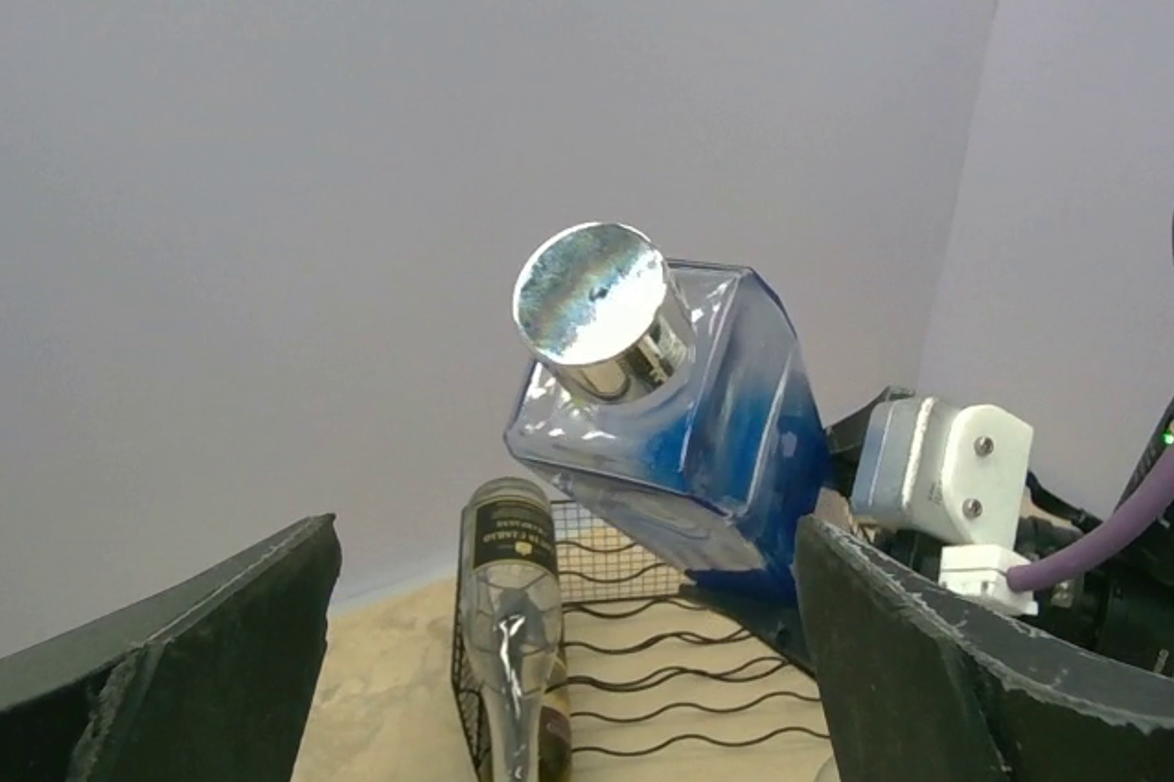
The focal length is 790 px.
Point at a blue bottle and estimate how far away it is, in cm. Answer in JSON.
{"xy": [663, 424], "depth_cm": 18.1}
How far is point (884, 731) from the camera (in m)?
0.102
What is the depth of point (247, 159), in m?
0.625
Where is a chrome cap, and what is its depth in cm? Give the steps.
Position in the image: (604, 322)
Endpoints: (561, 235), (642, 396)
Size in pixels = √((642 - 561)² + (396 - 235)²) = 180 px
Physical size ≈ 3.9 cm
Depth = focal length · physical size / size in pixels = 790 · 3.9 / 180 = 17.1 cm
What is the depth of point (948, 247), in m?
1.027
